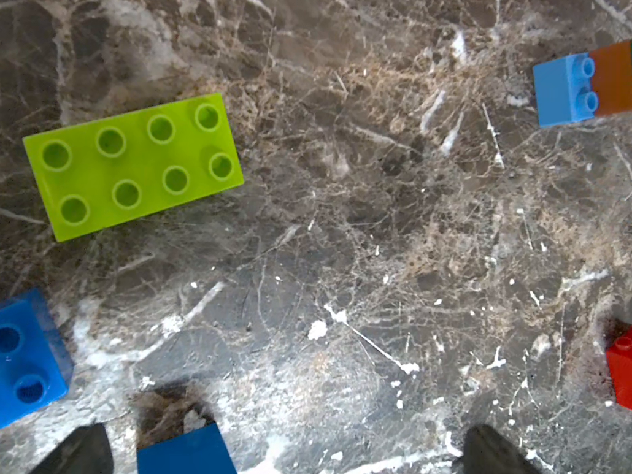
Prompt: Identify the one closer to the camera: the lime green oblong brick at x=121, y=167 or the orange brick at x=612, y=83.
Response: lime green oblong brick

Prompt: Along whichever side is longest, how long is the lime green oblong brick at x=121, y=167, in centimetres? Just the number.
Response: 6.3

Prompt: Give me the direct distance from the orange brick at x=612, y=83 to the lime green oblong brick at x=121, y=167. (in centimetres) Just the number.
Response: 23.6

